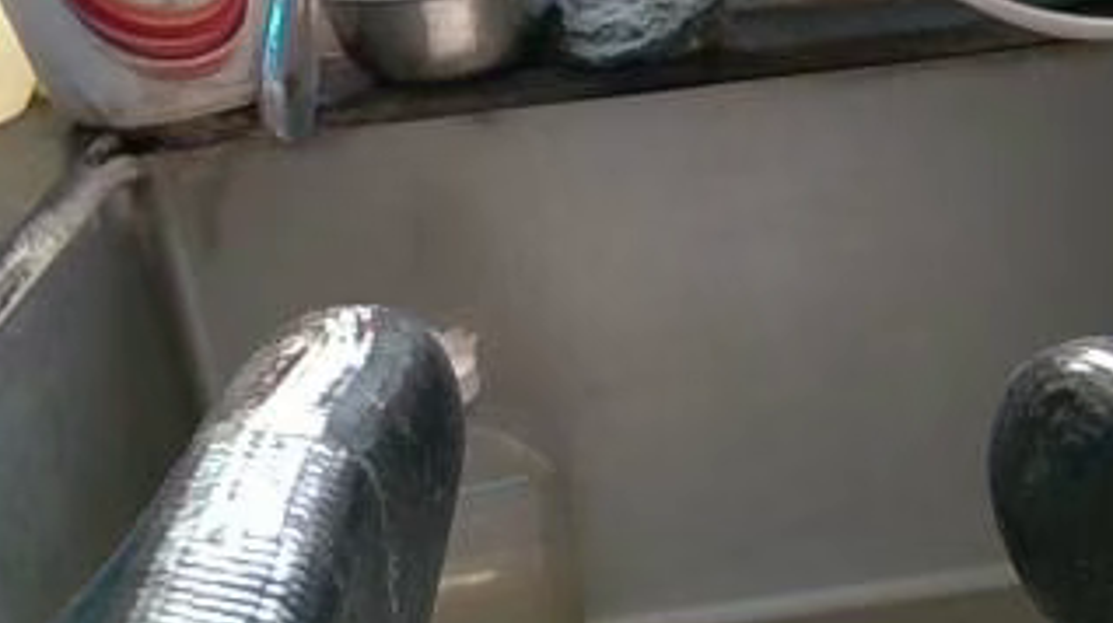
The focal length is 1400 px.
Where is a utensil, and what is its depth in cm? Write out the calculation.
Pixel: (442, 15)
Edge pixels: (337, 29), (553, 5)
Size in pixels = sqrt((553 - 337)**2 + (29 - 5)**2) = 217 px
Actual size ~ 7.5 cm
Distance from the camera = focal length * actual size / size in pixels = 1400 * 7.5 / 217 = 48.4 cm
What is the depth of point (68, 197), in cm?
42.0
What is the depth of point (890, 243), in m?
0.526
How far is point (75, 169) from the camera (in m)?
0.438
